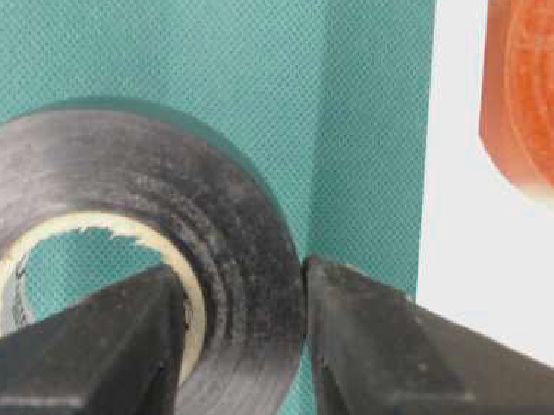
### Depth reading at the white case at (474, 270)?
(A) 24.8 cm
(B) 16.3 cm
A

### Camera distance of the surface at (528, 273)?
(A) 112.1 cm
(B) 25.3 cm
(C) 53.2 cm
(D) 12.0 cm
B

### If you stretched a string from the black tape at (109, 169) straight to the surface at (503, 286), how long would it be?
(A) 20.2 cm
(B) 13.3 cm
B

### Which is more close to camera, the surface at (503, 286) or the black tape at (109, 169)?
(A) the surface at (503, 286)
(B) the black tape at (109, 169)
B

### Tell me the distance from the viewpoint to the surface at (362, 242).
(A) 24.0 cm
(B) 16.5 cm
A

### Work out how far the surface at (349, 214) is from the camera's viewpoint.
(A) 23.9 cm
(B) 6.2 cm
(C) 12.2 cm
A

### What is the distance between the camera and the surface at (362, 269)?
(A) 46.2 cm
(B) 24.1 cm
B

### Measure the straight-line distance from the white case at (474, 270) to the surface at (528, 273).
1.6 cm

